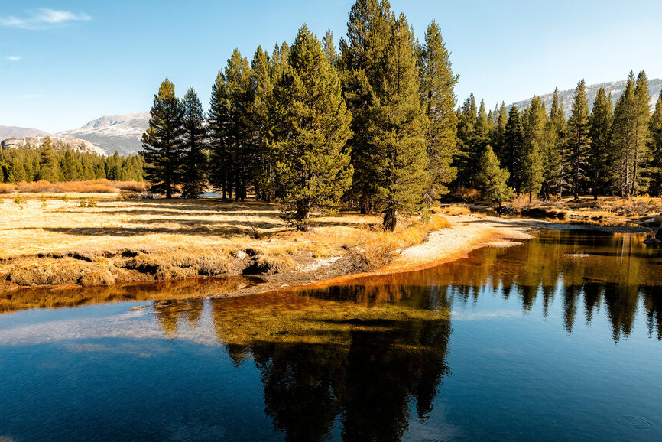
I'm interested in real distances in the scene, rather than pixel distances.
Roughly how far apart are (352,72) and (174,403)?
33.2 m

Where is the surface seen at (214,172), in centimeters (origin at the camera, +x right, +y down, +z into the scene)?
(-1719, -716, 5354)

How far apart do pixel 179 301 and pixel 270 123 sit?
596 inches

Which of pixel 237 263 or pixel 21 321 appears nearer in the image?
pixel 21 321

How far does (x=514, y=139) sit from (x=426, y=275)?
67.6 meters

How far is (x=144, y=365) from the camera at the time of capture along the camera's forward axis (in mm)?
11637

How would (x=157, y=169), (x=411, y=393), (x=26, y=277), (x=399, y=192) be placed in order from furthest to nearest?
(x=157, y=169) > (x=399, y=192) > (x=26, y=277) > (x=411, y=393)

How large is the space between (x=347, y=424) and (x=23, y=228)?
28.7 m

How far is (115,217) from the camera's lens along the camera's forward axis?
33045 mm

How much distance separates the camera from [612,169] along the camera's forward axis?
6562cm

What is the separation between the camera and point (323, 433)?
28.5 feet

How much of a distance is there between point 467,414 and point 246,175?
47692 millimetres

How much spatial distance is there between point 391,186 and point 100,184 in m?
69.7

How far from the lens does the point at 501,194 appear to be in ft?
223

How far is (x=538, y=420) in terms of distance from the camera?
30.7 feet

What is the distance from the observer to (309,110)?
26.2 meters

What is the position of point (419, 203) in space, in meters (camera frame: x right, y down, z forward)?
(7.69, -1.58, 32.55)

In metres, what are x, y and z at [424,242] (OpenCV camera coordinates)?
(8.48, 1.97, 33.84)

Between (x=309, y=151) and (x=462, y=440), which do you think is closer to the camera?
(x=462, y=440)

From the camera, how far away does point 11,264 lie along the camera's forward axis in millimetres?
18957

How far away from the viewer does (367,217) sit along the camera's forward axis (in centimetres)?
3824

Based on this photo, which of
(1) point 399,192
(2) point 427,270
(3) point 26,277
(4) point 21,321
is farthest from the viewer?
(1) point 399,192

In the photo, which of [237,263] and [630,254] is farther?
[630,254]
